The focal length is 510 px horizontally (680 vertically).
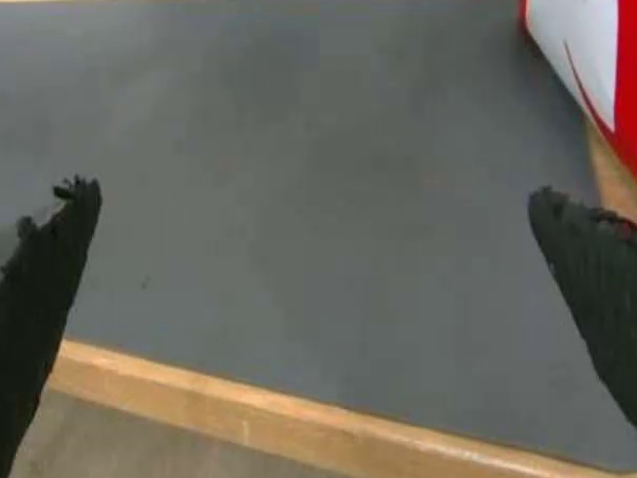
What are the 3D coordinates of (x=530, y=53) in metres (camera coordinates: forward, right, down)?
(0.384, 0.152, -0.101)

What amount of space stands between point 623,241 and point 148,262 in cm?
21.7

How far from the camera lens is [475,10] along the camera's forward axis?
45.0 cm

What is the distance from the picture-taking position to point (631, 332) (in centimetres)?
9.8

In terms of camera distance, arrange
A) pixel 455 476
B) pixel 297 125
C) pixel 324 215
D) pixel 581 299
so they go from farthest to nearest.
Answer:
pixel 297 125
pixel 324 215
pixel 455 476
pixel 581 299

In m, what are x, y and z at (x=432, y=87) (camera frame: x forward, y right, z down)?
(0.363, 0.078, -0.079)

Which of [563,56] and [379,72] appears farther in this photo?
[379,72]

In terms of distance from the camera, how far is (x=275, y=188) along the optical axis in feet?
0.975

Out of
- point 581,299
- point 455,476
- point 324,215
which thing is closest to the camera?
point 581,299

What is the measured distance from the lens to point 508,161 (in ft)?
0.975

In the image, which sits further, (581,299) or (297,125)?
(297,125)

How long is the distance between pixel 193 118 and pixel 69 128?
0.319 feet

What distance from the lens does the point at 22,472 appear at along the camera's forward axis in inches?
42.86

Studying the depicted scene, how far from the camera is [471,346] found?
0.217m

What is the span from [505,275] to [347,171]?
10.0 cm

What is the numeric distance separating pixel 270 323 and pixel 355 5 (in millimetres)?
327

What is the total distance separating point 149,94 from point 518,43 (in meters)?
0.282

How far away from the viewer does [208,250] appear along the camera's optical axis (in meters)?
0.266

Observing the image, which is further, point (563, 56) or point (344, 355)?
point (563, 56)

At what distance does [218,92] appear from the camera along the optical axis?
1.273 ft

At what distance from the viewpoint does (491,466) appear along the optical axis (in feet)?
0.611

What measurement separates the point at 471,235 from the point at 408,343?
0.065 meters

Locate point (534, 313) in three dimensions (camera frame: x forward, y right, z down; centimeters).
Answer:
(22.6, 8.8, 2.2)
